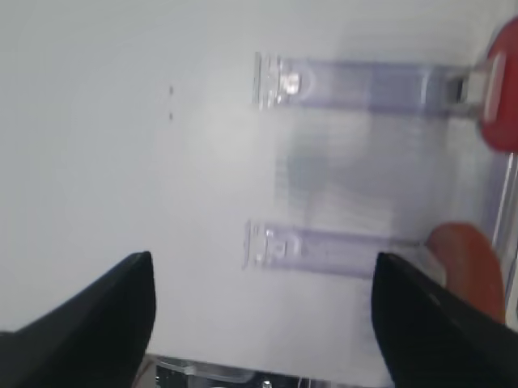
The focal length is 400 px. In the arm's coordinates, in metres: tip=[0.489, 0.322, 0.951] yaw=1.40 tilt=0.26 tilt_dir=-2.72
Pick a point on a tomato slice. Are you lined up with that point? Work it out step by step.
Tomato slice: at (503, 97)
Spot straight below the gripper: (294, 177)
Gap right in the image ≈ 0.114 m
Gap up in the image ≈ 0.054 m
Image right, in the arm's axes = (cos(yaw), sin(yaw)) = (cos(1.40), sin(1.40)) = (0.170, 0.985)
Image up, in the arm's axes = (-sin(yaw), cos(yaw)) = (-0.985, 0.170)
Move = gap right × image right + gap up × image up = 0.114 × (0.170, 0.985) + 0.054 × (-0.985, 0.170) = (-0.034, 0.121) m
Goal = tip + move = (0.489, 0.322) + (-0.034, 0.121) = (0.455, 0.443) m
Length of the move = √((-0.034)² + 0.121²) = 0.126 m
Lined up (within 0.02 m)? 0.126 ≥ 0.02, so no
